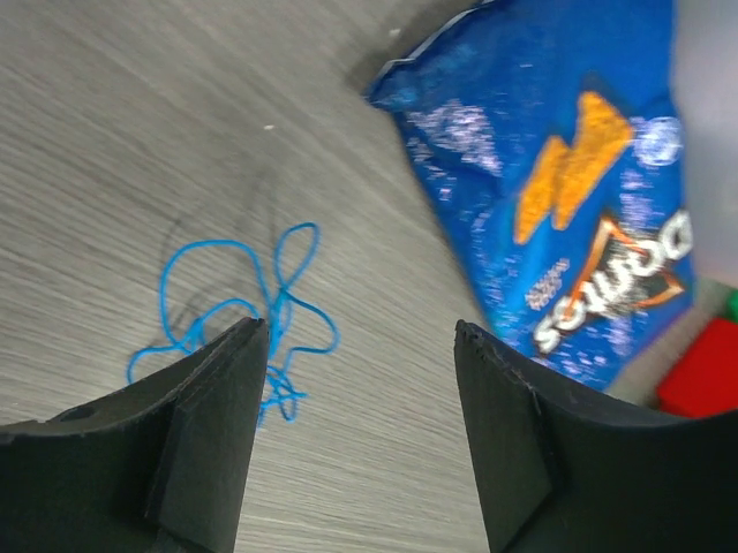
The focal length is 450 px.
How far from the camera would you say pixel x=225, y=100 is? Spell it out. seven inches
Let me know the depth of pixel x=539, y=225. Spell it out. ten inches
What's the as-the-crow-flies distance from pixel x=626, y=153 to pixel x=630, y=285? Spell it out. three inches
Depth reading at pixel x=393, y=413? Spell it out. eleven inches
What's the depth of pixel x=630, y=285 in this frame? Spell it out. twelve inches
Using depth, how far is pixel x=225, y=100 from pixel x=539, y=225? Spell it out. seven inches
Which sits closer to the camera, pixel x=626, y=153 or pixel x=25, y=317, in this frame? pixel x=25, y=317
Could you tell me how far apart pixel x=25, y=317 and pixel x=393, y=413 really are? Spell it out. eight inches
